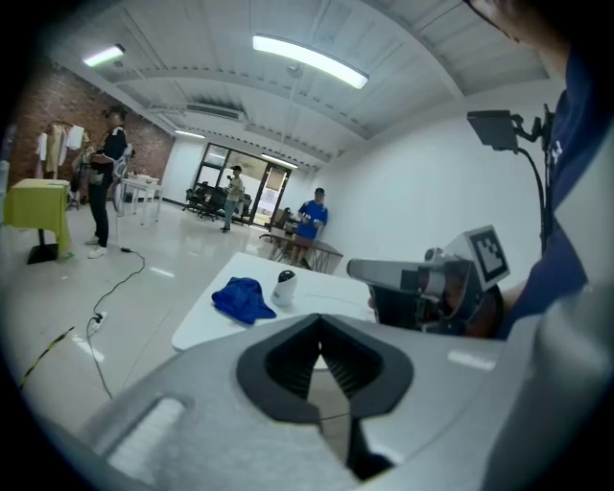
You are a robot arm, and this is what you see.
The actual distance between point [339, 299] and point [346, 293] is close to 10 centimetres.
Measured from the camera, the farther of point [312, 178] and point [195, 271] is point [312, 178].
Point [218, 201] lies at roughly 389 centimetres from the camera.
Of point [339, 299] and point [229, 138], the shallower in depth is point [339, 299].
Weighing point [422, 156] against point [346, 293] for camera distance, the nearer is point [346, 293].
